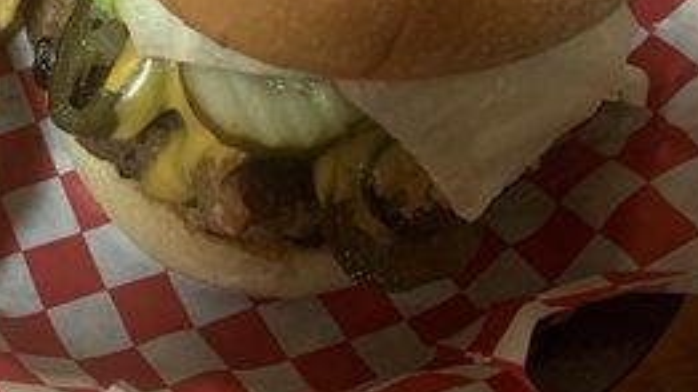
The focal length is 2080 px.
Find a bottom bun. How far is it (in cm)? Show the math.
Location: (206, 246)
Endpoints: (67, 145), (345, 286)
Apparent size = sqrt((345 - 67)^2 + (286 - 145)^2) = 312 px
Real size ≈ 6.2 cm
Depth = focal length * real size / apparent size = 2080 * 6.2 / 312 = 41.3 cm
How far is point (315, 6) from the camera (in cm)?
35.7
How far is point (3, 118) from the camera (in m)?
0.463
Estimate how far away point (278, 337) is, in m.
0.433
